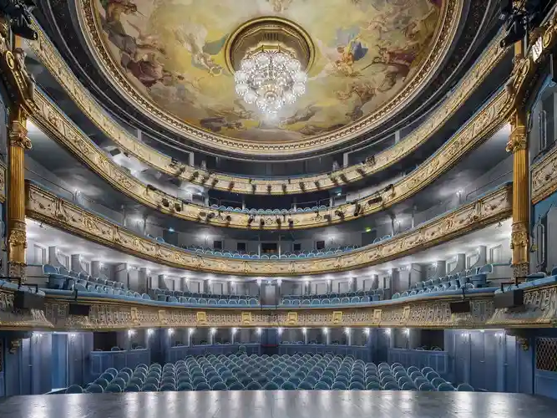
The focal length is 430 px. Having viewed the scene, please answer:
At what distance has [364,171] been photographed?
26.3 meters

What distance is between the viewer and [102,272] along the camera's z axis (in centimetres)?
2140

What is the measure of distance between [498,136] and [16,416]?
14665mm

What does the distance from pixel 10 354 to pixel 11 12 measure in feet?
26.2

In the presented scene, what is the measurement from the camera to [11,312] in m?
7.96

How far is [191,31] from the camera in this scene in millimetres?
18512

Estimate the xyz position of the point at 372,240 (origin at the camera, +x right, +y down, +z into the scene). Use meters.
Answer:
(6.25, 2.08, 28.85)

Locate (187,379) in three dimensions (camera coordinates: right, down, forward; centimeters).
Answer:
(-246, 458, 1164)

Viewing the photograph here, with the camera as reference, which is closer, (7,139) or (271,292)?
(7,139)

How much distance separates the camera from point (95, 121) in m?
18.4

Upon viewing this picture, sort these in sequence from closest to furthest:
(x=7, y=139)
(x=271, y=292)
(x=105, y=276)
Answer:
(x=7, y=139)
(x=105, y=276)
(x=271, y=292)

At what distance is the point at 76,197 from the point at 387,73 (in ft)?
51.4

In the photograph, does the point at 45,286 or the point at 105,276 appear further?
the point at 105,276

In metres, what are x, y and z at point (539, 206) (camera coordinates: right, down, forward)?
(6.29, -0.07, 10.59)

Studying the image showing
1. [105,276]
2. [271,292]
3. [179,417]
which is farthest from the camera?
[271,292]

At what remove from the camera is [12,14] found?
980 centimetres

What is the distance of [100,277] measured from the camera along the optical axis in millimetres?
20519

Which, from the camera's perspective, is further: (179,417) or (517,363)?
(517,363)

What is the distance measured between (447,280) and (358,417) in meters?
12.5

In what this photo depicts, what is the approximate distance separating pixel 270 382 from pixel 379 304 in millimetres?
9979

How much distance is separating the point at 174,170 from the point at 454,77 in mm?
15761

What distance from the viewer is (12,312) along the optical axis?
8.03 m

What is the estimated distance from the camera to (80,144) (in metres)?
15.7
